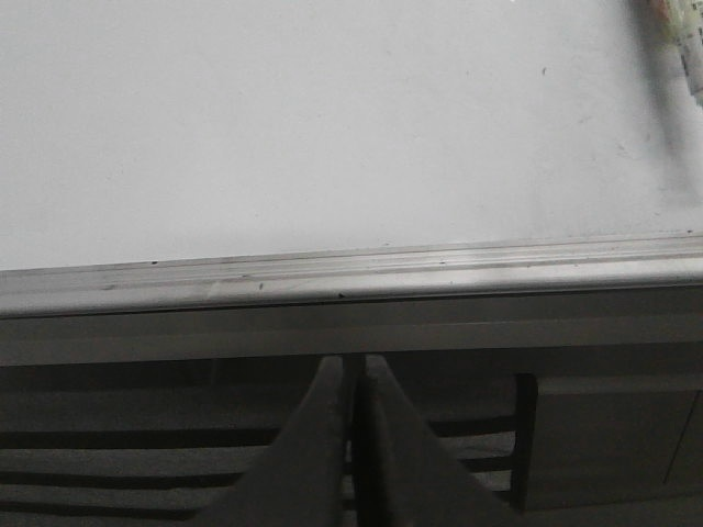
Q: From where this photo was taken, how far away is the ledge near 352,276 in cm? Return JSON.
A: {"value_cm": 22.5}
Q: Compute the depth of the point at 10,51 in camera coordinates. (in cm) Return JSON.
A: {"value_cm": 24.4}
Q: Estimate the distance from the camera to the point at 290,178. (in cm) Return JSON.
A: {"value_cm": 22.7}
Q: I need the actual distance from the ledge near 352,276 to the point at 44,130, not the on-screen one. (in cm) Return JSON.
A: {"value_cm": 15.1}
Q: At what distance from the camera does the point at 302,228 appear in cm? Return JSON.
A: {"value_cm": 22.7}
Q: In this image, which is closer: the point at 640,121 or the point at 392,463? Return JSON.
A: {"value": "point at 392,463"}
